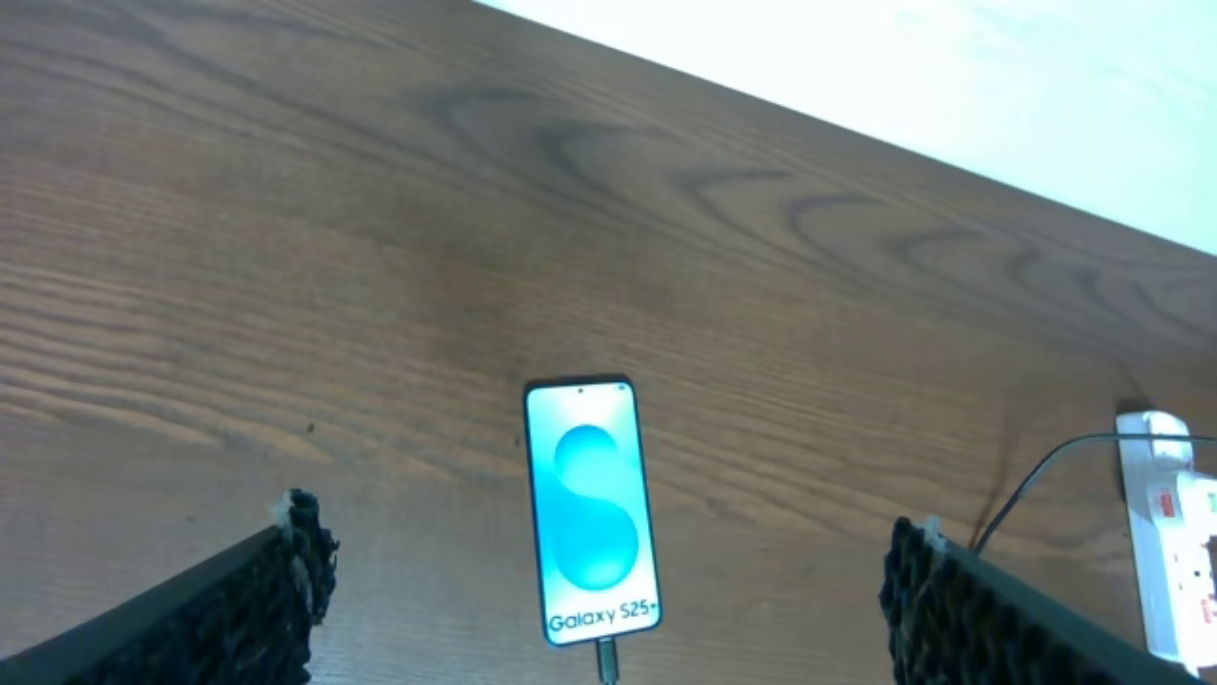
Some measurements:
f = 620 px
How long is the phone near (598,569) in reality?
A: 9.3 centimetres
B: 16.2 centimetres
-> B: 16.2 centimetres
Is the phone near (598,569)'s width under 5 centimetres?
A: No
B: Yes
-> A: No
